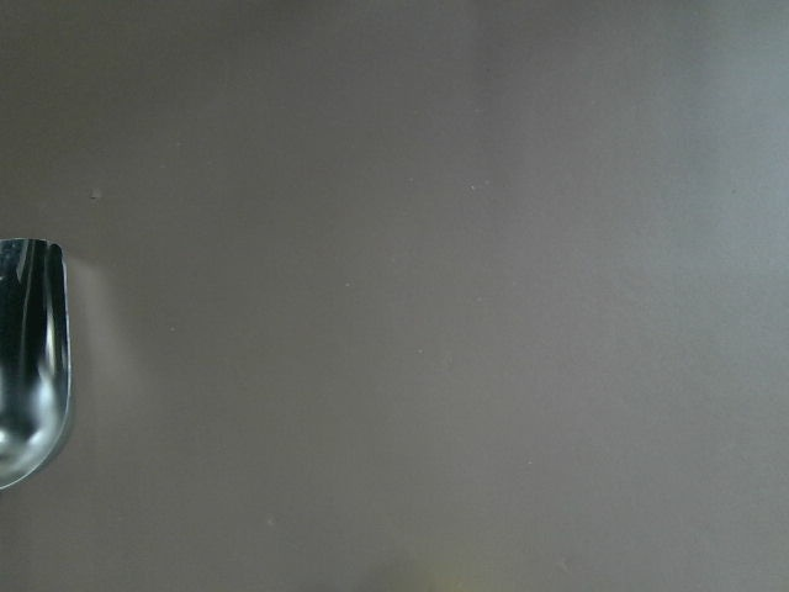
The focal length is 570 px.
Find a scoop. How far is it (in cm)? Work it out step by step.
Location: (33, 311)
Edge pixels: (35, 239), (35, 471)
Span in the image = 471 - 239 = 232 px
Real span ≈ 14.7 cm
Depth = focal length × real span / span in the image = 570 × 14.7 / 232 = 36.1 cm
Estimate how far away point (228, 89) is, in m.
0.350
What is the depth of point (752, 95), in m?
0.347
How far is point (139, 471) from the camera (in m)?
0.361
